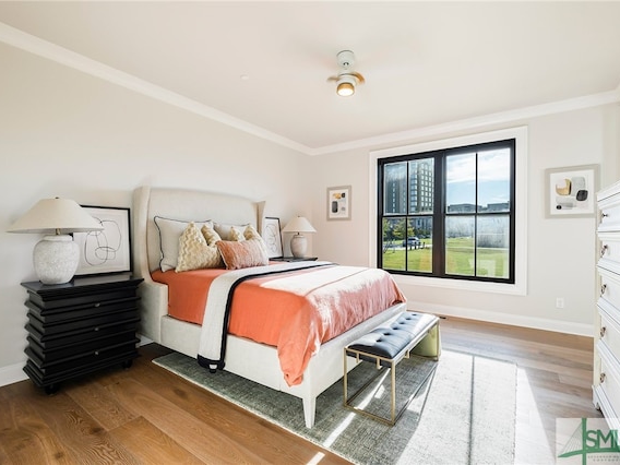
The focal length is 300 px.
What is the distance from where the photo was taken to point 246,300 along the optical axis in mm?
2143

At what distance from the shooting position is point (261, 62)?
2651 mm

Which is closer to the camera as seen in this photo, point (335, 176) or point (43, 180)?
point (43, 180)

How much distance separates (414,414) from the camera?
1914 millimetres

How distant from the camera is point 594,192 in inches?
126

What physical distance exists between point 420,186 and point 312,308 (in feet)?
10.8

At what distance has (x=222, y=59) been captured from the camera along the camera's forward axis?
8.60 ft

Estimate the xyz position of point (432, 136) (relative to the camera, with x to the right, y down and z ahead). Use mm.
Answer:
(1755, -1359, 4246)

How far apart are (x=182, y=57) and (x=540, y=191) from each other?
4.06m

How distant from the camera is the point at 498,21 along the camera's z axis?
6.81 feet

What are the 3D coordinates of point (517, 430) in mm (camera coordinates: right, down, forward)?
(1223, 1164, 1734)

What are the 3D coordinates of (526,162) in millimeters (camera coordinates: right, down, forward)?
(2634, -853, 3582)

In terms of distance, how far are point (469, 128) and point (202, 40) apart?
337 cm

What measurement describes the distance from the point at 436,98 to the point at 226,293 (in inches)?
118

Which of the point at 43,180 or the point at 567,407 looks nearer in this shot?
the point at 567,407

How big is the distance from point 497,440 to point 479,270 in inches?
107

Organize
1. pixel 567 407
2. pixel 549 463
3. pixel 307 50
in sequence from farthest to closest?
pixel 307 50 → pixel 567 407 → pixel 549 463

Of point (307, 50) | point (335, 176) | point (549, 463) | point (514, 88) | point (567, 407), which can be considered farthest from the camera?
point (335, 176)

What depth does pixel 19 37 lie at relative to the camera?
235cm

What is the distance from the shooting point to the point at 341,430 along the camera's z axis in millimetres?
1768

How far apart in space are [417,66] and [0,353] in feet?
13.2

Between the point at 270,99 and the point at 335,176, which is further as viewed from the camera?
the point at 335,176

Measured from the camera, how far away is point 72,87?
2.66 m
